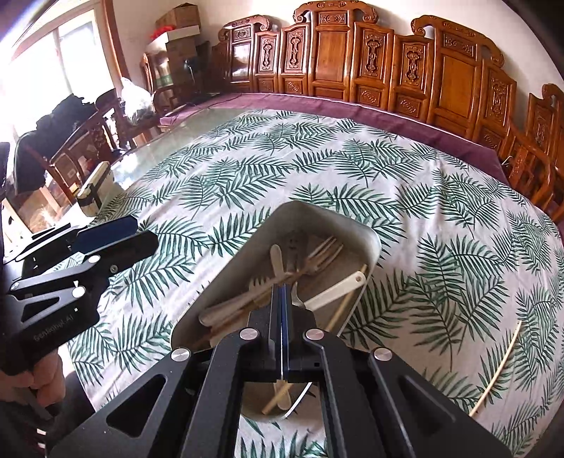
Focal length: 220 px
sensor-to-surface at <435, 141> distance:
25.9 inches
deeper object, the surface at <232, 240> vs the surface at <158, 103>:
the surface at <158, 103>
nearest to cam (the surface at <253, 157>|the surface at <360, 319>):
the surface at <360, 319>
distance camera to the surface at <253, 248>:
9.1 inches
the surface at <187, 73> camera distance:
46.3 inches
